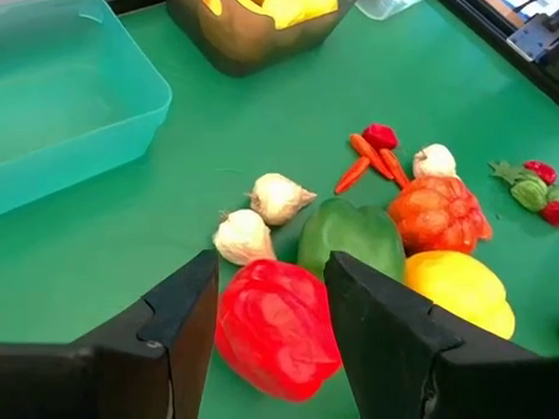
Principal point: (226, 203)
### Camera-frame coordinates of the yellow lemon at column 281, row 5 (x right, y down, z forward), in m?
0.056, -0.203, 0.404

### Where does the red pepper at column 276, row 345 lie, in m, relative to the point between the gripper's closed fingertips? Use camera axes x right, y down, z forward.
0.017, 0.060, 0.110

